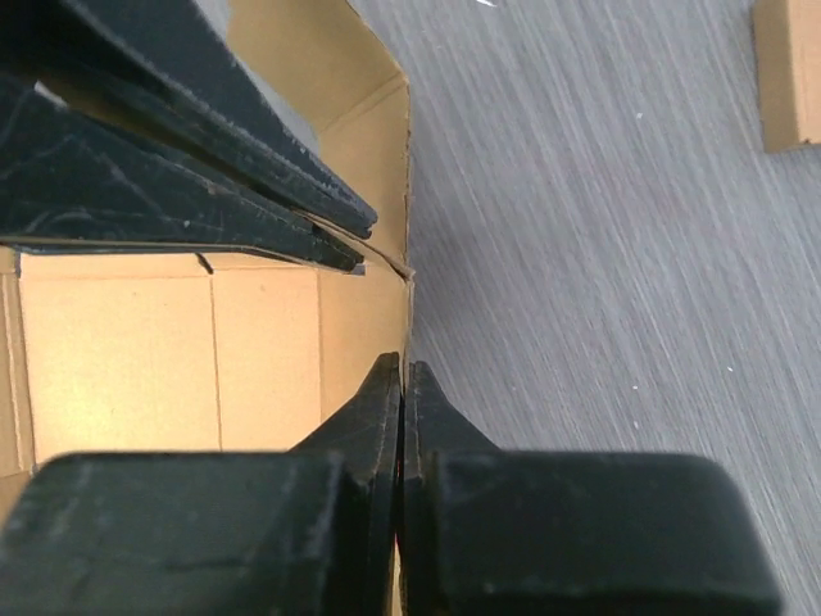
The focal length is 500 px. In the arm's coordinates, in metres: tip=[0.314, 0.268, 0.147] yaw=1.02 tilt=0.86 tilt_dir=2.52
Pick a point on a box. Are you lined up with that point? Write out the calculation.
Box: at (788, 25)
Where the gripper would land, going straight down: (389, 337)
Gap right in the picture ≈ 0.201 m
Gap up in the picture ≈ 0.162 m
Picture right, in the arm's axes = (cos(yaw), sin(yaw)) = (cos(1.02), sin(1.02)) = (0.523, 0.852)
Picture up, in the arm's axes = (-sin(yaw), cos(yaw)) = (-0.852, 0.523)
Move = gap right × picture right + gap up × picture up = 0.201 × (0.523, 0.852) + 0.162 × (-0.852, 0.523) = (-0.033, 0.256) m
New position = tip + move = (0.314, 0.268) + (-0.033, 0.256) = (0.281, 0.524) m
Distance to move = √((-0.033)² + 0.256²) = 0.258 m
Lined up (within 0.02 m)? 0.258 ≥ 0.02, so no
